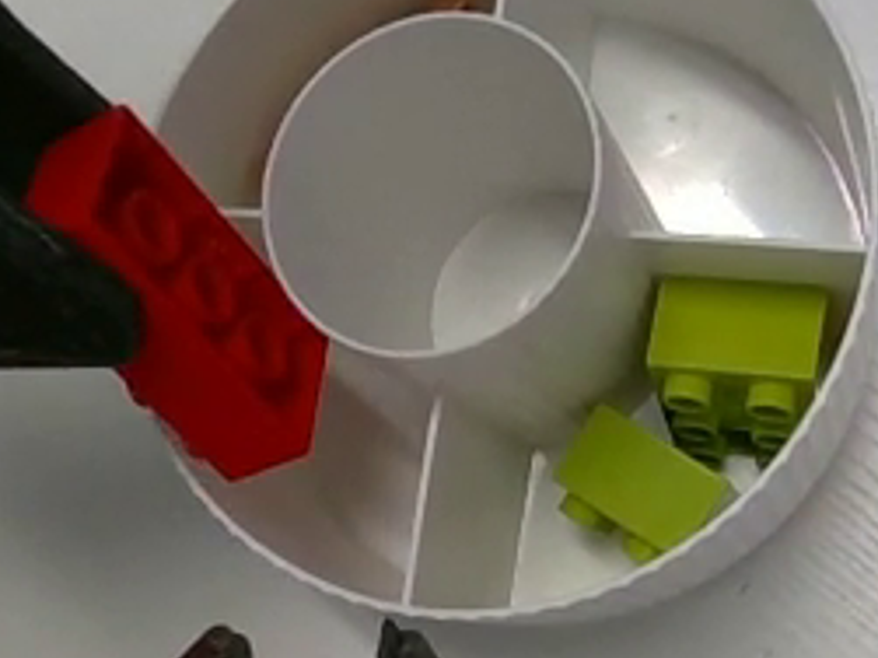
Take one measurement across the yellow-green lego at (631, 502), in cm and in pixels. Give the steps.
Physical size ≈ 2.1 cm
Edges: (612, 534), (668, 445)
Size in pixels = √((668 - 612)² + (534 - 445)²) = 105 px
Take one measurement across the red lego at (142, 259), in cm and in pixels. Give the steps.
Physical size ≈ 7.0 cm
Edges: (53, 149), (302, 457)
Size in pixels = √((302 - 53)² + (457 - 149)²) = 396 px
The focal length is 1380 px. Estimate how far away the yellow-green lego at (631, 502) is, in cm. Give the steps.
Distance from the camera = focal length · physical size / size in pixels = 1380 · 2.1 / 105 = 27.6 cm
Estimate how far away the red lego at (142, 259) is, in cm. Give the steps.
Distance from the camera = focal length · physical size / size in pixels = 1380 · 7.0 / 396 = 24.4 cm
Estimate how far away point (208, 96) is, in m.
0.291
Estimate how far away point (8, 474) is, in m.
0.404
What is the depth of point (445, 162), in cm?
28.9
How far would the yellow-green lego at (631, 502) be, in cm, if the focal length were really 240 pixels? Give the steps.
Distance from the camera = focal length · physical size / size in pixels = 240 · 2.1 / 105 = 4.8 cm
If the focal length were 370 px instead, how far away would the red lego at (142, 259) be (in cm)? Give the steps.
Distance from the camera = focal length · physical size / size in pixels = 370 · 7.0 / 396 = 6.5 cm
